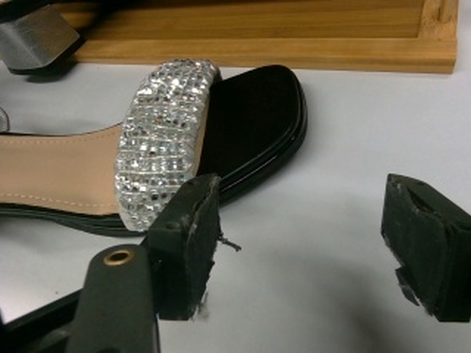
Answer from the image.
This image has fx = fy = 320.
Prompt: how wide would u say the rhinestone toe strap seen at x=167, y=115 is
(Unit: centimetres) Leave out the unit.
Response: 3.1

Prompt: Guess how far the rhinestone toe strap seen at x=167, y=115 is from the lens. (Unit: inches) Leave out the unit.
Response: 5.2

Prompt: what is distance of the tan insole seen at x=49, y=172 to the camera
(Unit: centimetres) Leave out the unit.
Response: 15.7

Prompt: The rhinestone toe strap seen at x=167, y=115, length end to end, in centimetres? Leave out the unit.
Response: 8.3

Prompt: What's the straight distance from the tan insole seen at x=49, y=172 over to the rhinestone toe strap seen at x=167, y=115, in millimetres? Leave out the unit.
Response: 75

